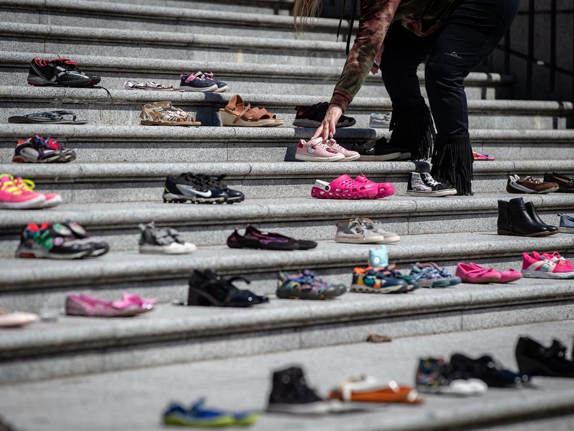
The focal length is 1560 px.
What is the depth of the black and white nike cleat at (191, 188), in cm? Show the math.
Edges: (162, 194), (227, 195)
Actual span across the line of sight ≈ 35.1 cm
Span in pixels = √((227 - 162)² + (195 - 194)²) = 65 px
Depth = focal length · actual span / span in pixels = 1560 · 35.1 / 65 = 842.4 cm
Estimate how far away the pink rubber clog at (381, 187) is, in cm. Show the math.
Edges: (354, 179), (395, 191)
Actual span across the line of sight ≈ 25.6 cm
Span in pixels = √((395 - 354)² + (191 - 179)²) = 43 px
Depth = focal length · actual span / span in pixels = 1560 · 25.6 / 43 = 928.7 cm
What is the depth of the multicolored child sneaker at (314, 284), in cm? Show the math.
Edges: (277, 284), (346, 287)
Actual span across the line of sight ≈ 32.6 cm
Span in pixels = √((346 - 277)² + (287 - 284)²) = 69 px
Depth = focal length · actual span / span in pixels = 1560 · 32.6 / 69 = 737.0 cm
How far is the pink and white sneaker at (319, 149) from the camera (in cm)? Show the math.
Edges: (295, 153), (344, 155)
Actual span across the line of sight ≈ 30.9 cm
Span in pixels = √((344 - 295)² + (155 - 153)²) = 49 px
Depth = focal length · actual span / span in pixels = 1560 · 30.9 / 49 = 983.8 cm
